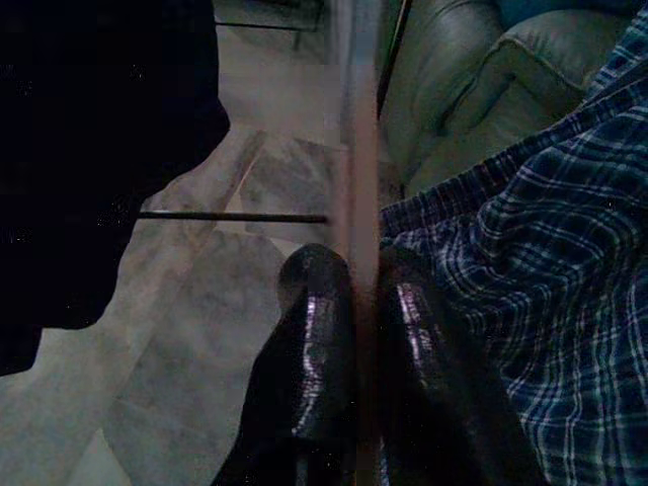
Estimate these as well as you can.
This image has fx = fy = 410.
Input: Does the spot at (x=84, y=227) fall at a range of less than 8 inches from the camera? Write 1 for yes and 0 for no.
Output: 0
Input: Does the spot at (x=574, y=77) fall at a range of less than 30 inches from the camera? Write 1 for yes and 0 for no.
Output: 1
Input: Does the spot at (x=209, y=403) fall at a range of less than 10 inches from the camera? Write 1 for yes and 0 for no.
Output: 0
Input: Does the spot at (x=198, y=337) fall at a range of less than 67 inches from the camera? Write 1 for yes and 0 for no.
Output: 1
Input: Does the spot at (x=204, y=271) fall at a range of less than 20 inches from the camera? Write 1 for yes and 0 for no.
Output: 0
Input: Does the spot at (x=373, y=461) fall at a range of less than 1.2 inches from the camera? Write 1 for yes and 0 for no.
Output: 0
